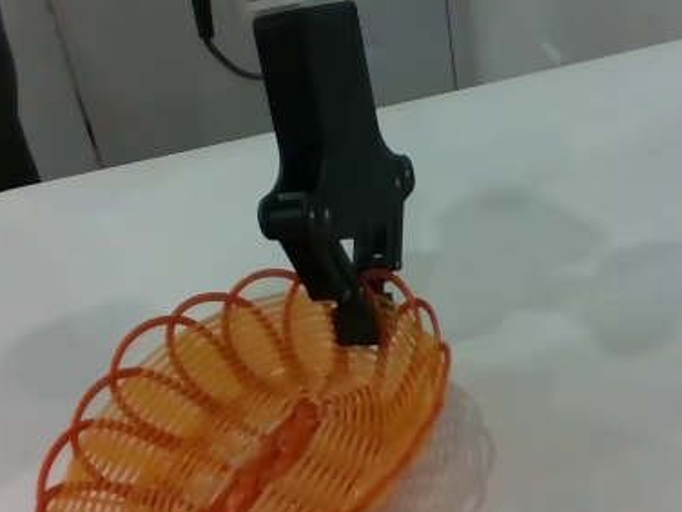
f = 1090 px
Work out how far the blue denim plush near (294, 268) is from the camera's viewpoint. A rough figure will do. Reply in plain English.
I can't see the blue denim plush here.
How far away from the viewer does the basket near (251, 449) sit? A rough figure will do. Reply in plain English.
I'd say 0.46m.
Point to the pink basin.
I can't tell, because I don't see any pink basin.
